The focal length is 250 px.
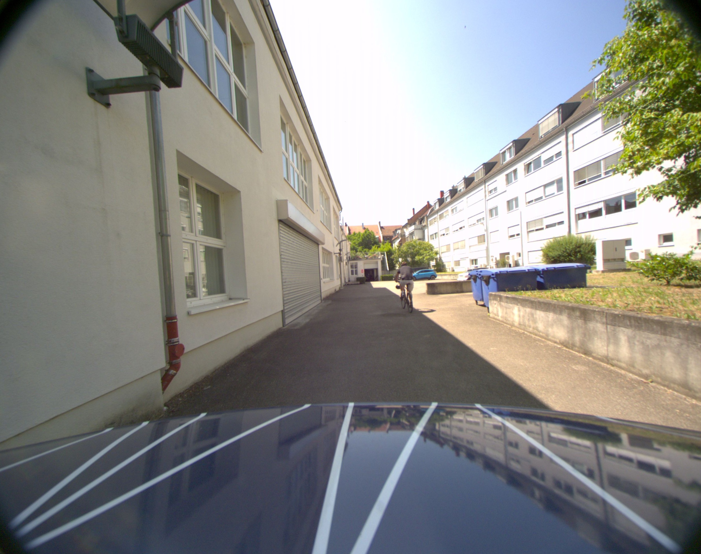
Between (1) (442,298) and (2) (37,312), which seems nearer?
(2) (37,312)

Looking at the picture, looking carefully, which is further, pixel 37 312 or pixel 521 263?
pixel 521 263

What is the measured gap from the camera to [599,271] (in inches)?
506

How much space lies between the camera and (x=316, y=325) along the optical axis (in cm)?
823

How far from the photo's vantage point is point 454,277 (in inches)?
1176

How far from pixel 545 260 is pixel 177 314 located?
25884 millimetres

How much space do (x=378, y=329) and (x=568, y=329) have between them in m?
4.09

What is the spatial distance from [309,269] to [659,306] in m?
9.96

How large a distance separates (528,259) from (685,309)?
25.9m

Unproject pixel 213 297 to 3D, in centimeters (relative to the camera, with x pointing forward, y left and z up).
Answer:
(520, 292, -37)

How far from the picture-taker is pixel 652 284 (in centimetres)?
579

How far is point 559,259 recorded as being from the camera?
658 inches

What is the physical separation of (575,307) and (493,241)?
31571 mm

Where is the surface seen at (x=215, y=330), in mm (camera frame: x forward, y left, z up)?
(4085, 2265, -843)

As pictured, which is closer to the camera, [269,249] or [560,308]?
[560,308]

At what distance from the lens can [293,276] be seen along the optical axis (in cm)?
862

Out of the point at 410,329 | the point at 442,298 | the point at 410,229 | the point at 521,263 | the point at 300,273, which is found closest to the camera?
the point at 410,329

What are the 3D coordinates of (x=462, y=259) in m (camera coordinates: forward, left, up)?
(40.23, -18.02, 3.32)

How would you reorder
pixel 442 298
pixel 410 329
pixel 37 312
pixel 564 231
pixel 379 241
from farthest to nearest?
pixel 379 241 → pixel 564 231 → pixel 442 298 → pixel 410 329 → pixel 37 312

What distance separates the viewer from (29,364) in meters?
1.75

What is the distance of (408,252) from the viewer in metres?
48.6

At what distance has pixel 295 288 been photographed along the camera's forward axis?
29.1 ft

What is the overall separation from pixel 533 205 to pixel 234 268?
2952cm
